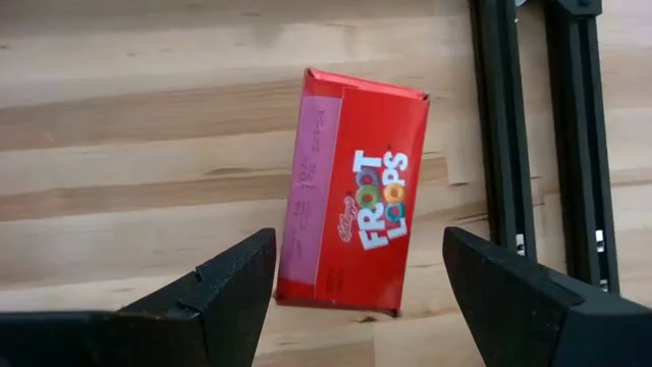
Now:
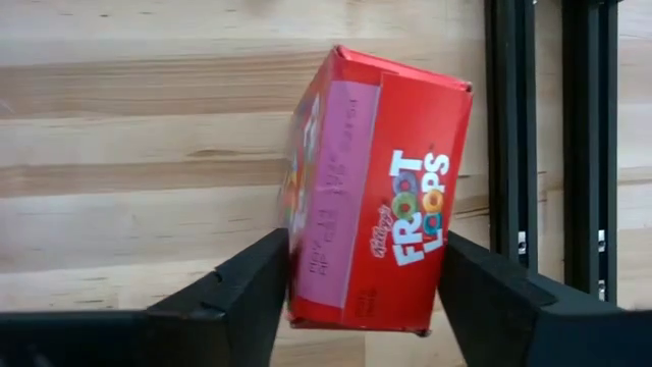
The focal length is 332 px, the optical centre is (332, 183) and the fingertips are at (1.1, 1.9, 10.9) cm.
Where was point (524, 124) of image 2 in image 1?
[514, 131]
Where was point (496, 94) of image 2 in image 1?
[487, 104]
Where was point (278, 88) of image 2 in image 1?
[285, 109]
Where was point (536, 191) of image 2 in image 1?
[530, 194]
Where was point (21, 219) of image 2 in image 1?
[61, 237]
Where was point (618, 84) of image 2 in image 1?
[605, 90]
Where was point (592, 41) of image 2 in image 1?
[574, 52]
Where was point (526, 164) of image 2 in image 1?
[518, 168]
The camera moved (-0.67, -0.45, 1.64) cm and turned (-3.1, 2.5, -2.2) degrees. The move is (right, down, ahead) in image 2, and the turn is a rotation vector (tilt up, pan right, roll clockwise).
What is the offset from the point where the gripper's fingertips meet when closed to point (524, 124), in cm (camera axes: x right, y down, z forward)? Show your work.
In image 1: (514, 131)
Lens distortion: small
Corrected for the turn = (514, 131) rotated by (3.1, -2.5, 2.2) degrees = (499, 121)
Shift in x = 499 - 524 = -25 px
Pixels from centre = 499 - 332 = 167 px
Depth = (focal length * move right - pixels from centre * move ahead) / shift = (332 * (-0.67) - 167 * 1.64) / (-25) = (-222.44 - 273.88) / (-25) = -496.32 / (-25) = 19.9 cm
Right of the camera = (x - centre x) * depth / focal length = (524 - 332) * 19.9 / 332 = 11.5 cm
Down from the camera = (y - centre y) * depth / focal length = (124 - 183) * 19.9 / 332 = -3.5 cm
Offset = (right, down, depth) - fingertips = (11.5, -3.5, 19.9) - (1.1, 1.9, 10.9) = (10.4, -5.4, 9.0) cm
Is that point where the fingertips would close? no
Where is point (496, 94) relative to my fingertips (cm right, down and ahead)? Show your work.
In image 1: (487, 104)
Lens distortion: small
Corrected for the turn = (487, 104) rotated by (3.1, -2.5, 2.2) degrees = (475, 92)
Shift in x = 475 - 496 = -21 px
Pixels from centre = 475 - 332 = 143 px
Depth = (focal length * move right - pixels from centre * move ahead) / shift = (332 * (-0.67) - 143 * 1.64) / (-21) = (-222.44 - 234.52) / (-21) = -456.96 / (-21) = 21.8 cm
Right of the camera = (x - centre x) * depth / focal length = (496 - 332) * 21.8 / 332 = 10.8 cm
Down from the camera = (y - centre y) * depth / focal length = (94 - 183) * 21.8 / 332 = -5.8 cm
Offset = (right, down, depth) - fingertips = (10.8, -5.8, 21.8) - (1.1, 1.9, 10.9) = (9.7, -7.7, 10.9) cm
Is that point where the fingertips would close? no
